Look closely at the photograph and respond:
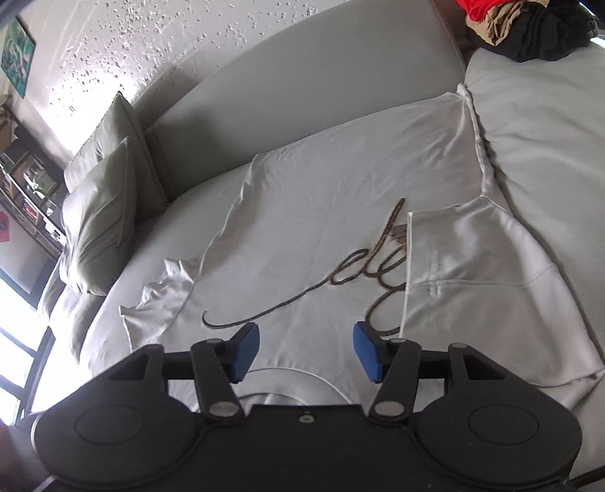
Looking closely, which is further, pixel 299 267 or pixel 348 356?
pixel 299 267

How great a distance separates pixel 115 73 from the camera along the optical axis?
0.672 m

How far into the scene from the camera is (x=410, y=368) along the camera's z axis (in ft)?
0.246

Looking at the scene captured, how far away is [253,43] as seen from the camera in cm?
55.8

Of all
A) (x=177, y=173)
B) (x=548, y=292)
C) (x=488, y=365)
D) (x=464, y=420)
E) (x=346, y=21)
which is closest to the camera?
(x=464, y=420)

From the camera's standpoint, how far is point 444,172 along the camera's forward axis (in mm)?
281

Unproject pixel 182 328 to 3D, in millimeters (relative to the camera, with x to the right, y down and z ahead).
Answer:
(-149, 80, 305)

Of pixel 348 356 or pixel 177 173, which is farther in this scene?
pixel 177 173

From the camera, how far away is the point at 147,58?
0.621 meters

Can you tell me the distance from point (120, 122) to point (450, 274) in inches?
38.59

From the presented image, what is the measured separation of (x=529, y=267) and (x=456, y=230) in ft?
0.243

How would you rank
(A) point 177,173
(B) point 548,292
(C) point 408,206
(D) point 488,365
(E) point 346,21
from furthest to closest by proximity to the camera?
(A) point 177,173, (E) point 346,21, (C) point 408,206, (B) point 548,292, (D) point 488,365

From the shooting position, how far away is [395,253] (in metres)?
0.237

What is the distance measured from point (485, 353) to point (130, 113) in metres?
1.042

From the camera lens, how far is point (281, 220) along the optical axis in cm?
37.1

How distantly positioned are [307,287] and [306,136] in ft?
1.352

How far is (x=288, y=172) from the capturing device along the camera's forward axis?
467 mm

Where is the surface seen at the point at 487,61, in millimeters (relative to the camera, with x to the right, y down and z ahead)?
(286, -317, 291)

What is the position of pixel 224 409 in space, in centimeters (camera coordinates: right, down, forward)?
(-1.9, 3.3, 5.6)

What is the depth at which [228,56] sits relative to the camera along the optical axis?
1.969ft

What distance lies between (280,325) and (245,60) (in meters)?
0.592

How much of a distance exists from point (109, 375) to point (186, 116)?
790mm

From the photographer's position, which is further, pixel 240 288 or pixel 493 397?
pixel 240 288
